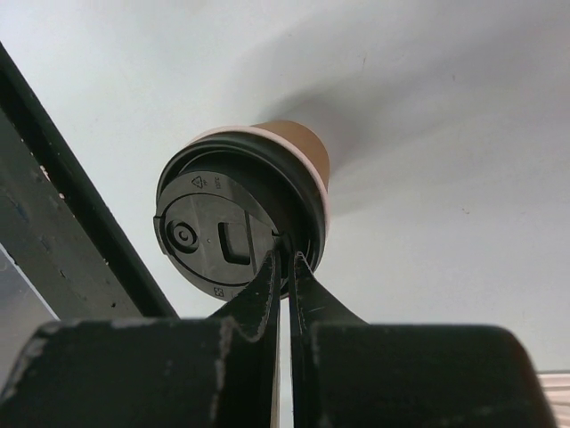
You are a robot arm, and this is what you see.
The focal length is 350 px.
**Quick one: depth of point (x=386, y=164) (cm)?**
about 24.0 centimeters

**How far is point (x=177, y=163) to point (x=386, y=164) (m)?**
about 0.141 meters

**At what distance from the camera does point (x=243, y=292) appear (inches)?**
about 3.7 inches

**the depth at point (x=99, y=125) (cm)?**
about 28.8 centimeters

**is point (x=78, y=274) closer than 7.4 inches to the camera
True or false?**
false

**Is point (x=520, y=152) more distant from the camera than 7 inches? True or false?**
true

